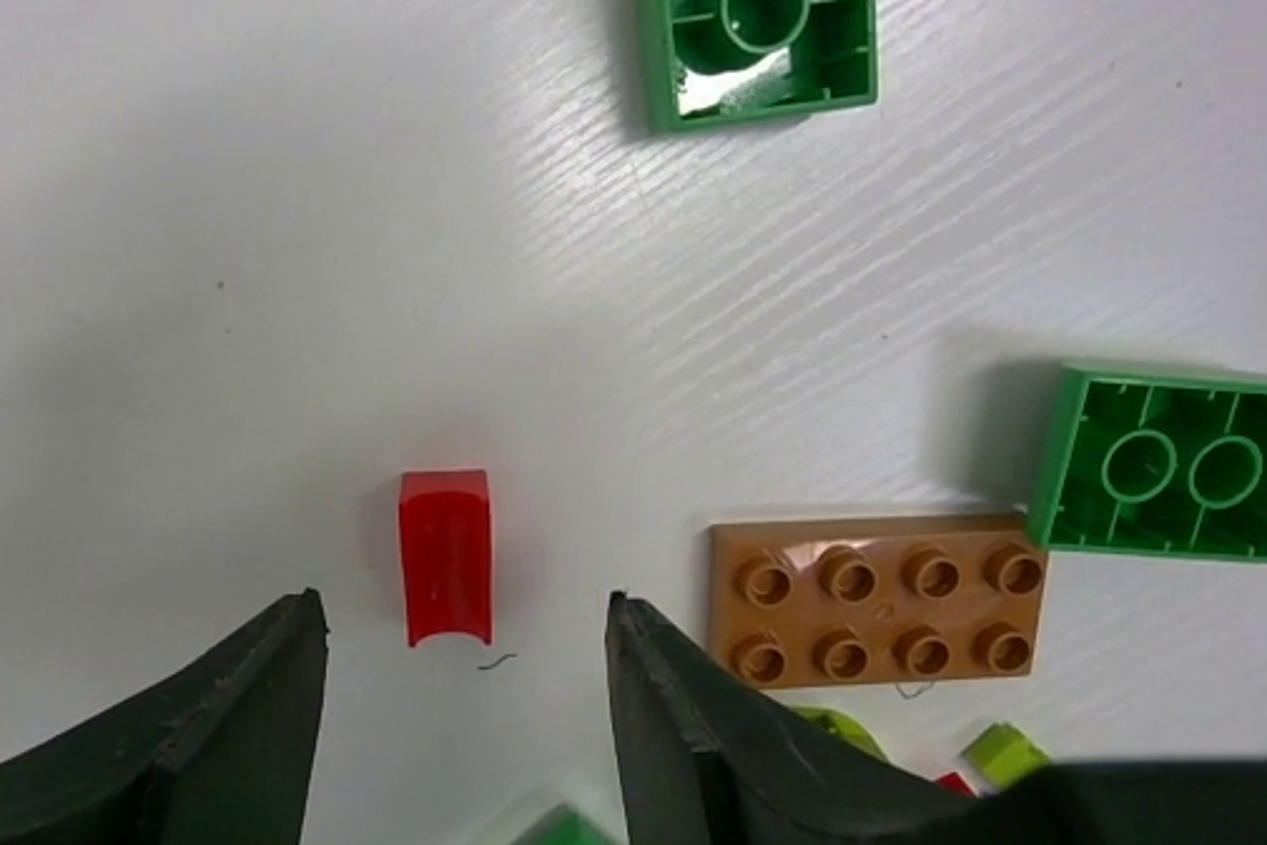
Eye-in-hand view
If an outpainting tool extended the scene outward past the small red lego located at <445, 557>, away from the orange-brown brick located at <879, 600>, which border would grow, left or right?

left

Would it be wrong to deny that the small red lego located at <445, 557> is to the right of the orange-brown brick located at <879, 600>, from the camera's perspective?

no

